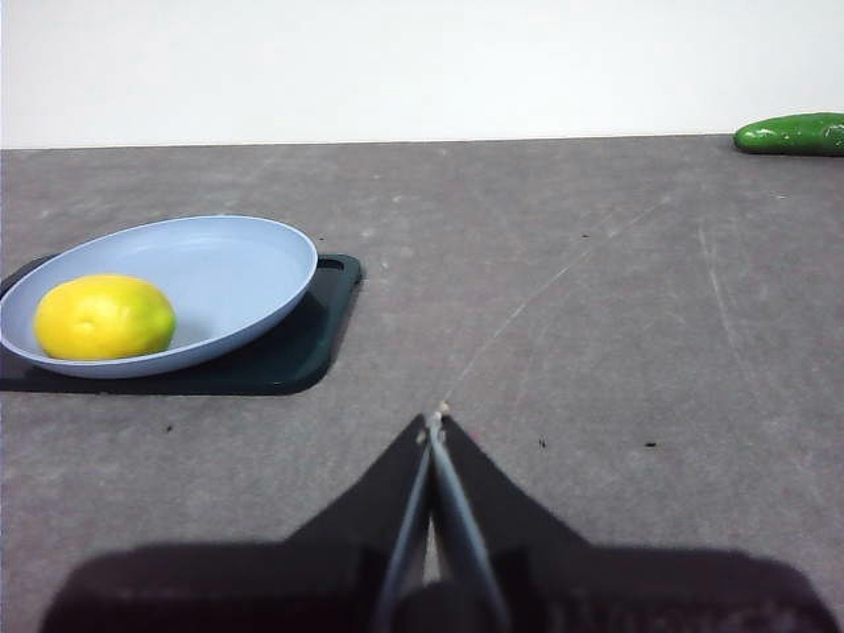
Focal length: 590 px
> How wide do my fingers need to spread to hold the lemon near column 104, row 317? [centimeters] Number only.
4.9
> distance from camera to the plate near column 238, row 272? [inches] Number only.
17.5
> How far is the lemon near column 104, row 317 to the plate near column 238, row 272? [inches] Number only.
5.3
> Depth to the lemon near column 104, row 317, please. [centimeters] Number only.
31.8
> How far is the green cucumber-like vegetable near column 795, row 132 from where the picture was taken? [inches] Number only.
25.3
